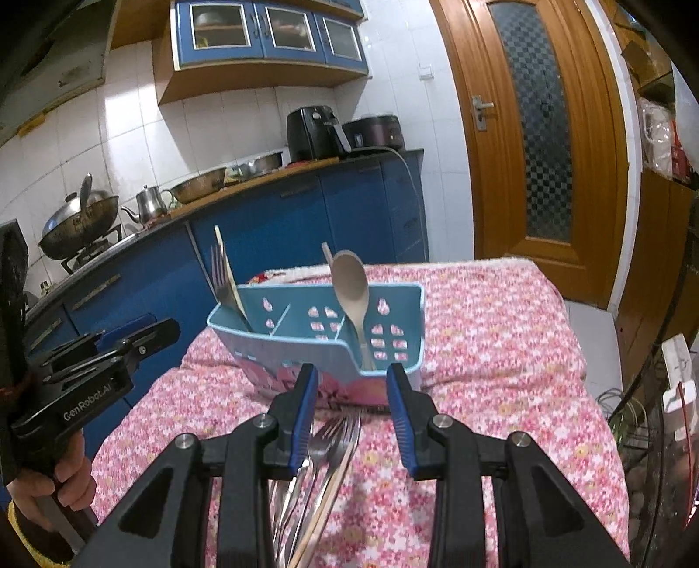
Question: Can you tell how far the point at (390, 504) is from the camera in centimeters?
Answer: 15.6cm.

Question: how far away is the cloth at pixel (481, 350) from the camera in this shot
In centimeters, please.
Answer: 26.9cm.

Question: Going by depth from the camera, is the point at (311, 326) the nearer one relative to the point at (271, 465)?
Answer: No.

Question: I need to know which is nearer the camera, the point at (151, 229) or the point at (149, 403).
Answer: The point at (149, 403).

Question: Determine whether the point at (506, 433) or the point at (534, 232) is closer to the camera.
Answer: The point at (506, 433).

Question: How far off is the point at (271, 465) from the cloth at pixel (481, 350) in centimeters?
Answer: 26.6cm.

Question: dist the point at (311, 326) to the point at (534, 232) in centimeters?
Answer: 133.9cm.

